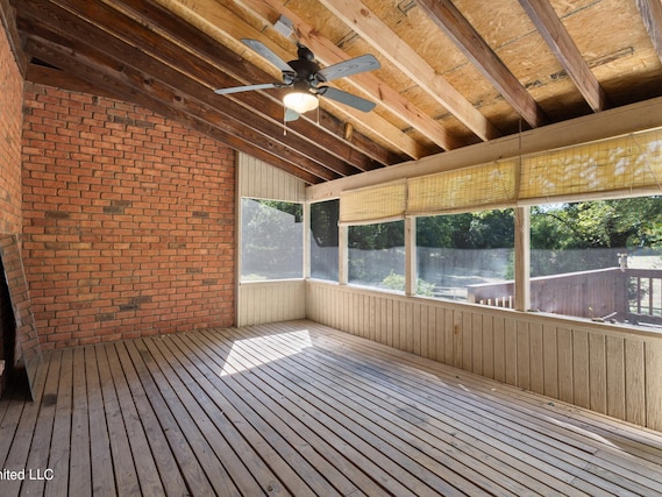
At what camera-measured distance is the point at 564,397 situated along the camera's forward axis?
3.22 metres

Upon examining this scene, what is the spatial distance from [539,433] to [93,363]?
14.9 ft

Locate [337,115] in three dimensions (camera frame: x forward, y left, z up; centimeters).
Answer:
(440, -9, 167)

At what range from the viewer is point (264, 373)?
12.5 feet

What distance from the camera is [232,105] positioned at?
4422mm

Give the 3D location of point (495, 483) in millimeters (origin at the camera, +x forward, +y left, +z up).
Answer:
(2111, -983, -1409)

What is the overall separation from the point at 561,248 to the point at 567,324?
694 millimetres

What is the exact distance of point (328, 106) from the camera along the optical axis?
4203 mm

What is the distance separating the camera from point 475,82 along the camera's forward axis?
3266mm

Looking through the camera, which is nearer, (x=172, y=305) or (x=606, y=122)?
(x=606, y=122)

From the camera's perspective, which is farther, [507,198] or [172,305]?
[172,305]

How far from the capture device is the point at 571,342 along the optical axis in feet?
10.4

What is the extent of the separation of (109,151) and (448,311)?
4.98m

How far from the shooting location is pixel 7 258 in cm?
311

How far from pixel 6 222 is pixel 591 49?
5.25 meters

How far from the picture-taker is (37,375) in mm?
3586

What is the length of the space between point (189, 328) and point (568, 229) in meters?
5.18

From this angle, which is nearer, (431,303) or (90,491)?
(90,491)

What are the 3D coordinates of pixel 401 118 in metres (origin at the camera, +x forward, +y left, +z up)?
(3.67, -0.74, 1.37)

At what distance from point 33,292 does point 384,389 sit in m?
4.46

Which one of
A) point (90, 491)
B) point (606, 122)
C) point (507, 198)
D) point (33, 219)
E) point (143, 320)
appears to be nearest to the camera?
point (90, 491)

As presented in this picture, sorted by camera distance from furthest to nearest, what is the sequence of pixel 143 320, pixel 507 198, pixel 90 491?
pixel 143 320, pixel 507 198, pixel 90 491

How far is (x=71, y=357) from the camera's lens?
13.7ft
